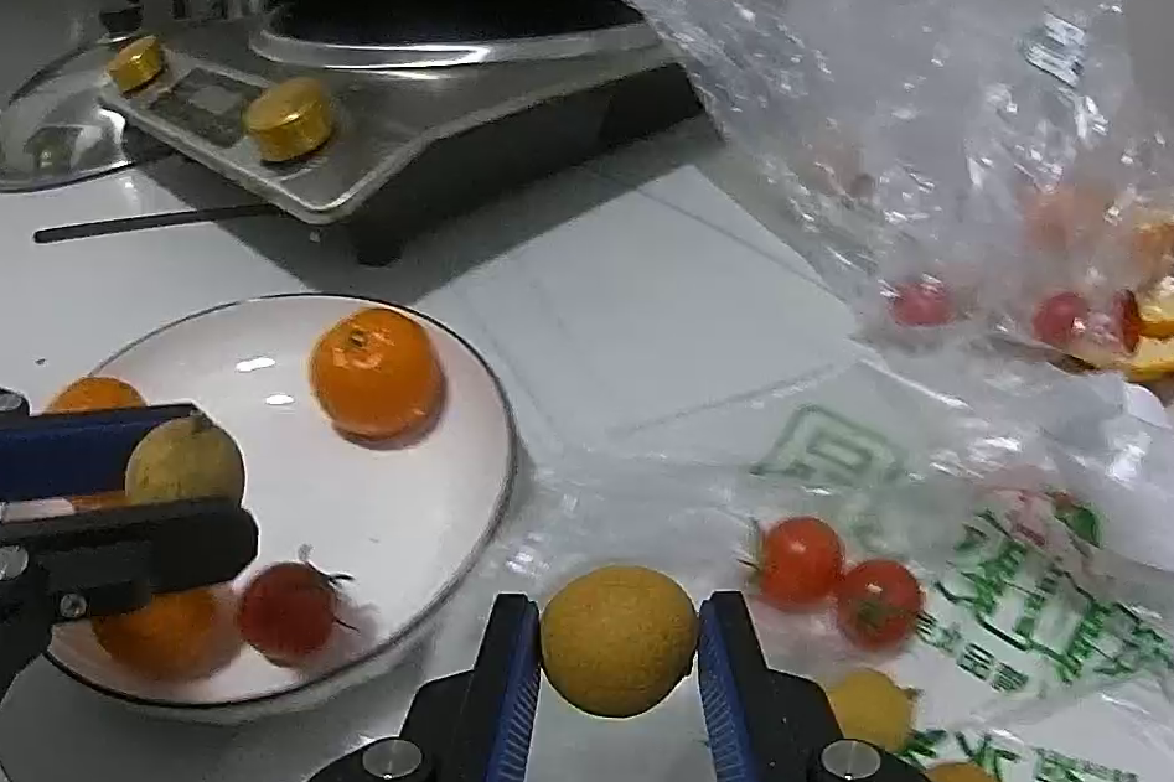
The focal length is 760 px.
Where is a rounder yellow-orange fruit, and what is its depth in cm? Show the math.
Location: (619, 642)
Edge pixels: (619, 565), (619, 718)
Size in the image = 718 - 565 = 153 px
Real size ≈ 2.4 cm
Distance = focal length × real size / size in the image = 760 × 2.4 / 153 = 11.9 cm
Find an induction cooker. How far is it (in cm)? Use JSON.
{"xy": [406, 101], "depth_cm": 32.0}
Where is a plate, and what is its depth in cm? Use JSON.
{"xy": [430, 497], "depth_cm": 23.7}
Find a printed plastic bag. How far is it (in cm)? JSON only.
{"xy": [1025, 596], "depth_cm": 22.8}
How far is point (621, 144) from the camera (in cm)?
46.7
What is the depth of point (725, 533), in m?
0.228
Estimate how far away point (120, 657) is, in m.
0.163
